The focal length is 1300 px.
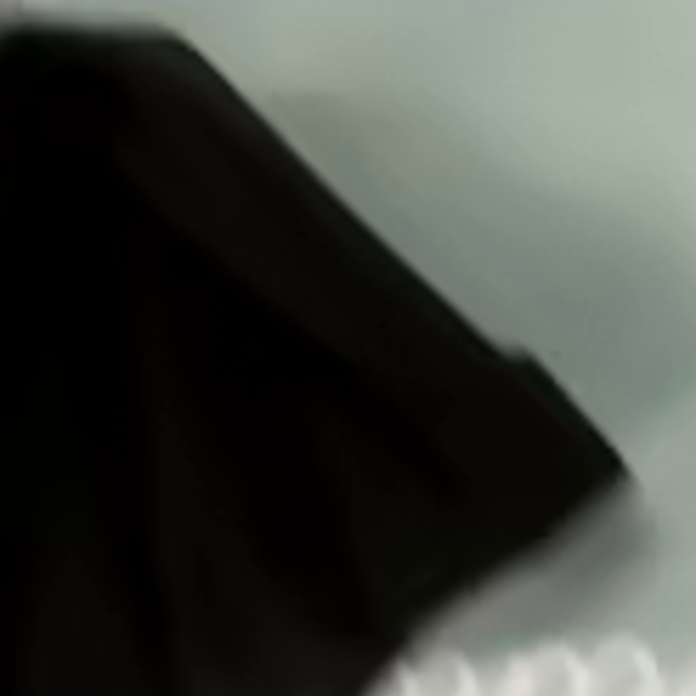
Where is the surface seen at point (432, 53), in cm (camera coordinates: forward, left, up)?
(18.1, -1.1, 3.9)

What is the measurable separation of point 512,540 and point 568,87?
2.56 inches

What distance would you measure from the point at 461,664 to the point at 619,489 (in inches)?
1.71

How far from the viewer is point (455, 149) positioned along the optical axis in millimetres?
183

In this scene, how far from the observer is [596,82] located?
0.553 feet

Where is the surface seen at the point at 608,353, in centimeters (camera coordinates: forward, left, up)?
(17.8, -3.5, -0.1)

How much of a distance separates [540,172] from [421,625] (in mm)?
74

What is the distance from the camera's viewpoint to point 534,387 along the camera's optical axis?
0.18m

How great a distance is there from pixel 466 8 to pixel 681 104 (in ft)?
0.10

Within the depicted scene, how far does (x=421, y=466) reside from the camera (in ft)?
0.65

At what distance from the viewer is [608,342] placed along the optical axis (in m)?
0.18

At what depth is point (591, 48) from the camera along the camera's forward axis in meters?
0.17

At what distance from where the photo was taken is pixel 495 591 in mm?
197

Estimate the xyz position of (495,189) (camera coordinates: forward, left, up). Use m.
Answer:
(0.181, -0.020, 0.021)

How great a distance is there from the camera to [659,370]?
17.4 cm

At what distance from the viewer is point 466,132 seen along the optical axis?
0.594 feet

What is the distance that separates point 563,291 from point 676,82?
0.101 feet
